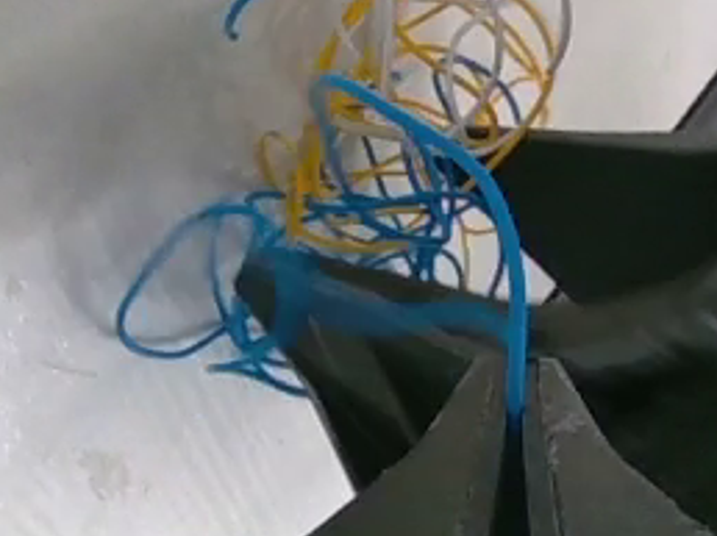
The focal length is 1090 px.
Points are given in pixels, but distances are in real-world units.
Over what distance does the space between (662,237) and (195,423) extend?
12.6 cm

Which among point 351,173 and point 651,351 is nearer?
point 651,351

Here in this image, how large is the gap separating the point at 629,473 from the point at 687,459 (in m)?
0.074

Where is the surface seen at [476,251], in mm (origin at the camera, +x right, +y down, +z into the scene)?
(39, -5, 365)

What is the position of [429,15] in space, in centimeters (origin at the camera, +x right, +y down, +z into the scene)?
(1.9, -7.0, 30.0)

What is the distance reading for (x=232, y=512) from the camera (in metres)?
0.306

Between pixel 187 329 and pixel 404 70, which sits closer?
pixel 187 329

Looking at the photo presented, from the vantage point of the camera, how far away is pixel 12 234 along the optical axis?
8.73 inches

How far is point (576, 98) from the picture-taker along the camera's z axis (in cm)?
39.4

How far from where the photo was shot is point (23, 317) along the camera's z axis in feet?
0.753

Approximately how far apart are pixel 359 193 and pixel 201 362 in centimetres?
6.0

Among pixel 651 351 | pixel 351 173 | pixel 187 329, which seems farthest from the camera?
pixel 351 173

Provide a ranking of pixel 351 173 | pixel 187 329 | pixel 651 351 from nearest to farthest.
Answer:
pixel 651 351
pixel 187 329
pixel 351 173

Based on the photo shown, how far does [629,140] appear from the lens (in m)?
0.266

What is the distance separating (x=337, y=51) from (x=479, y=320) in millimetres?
101

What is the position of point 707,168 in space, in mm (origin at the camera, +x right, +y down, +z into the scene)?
(82, -24, 252)

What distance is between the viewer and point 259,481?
31.2cm

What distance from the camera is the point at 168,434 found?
275 millimetres

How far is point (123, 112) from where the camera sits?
0.765 feet

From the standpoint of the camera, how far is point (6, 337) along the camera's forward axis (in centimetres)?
22.8

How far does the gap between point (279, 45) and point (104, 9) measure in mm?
52

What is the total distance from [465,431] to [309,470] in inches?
8.84

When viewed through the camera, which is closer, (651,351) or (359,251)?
(651,351)
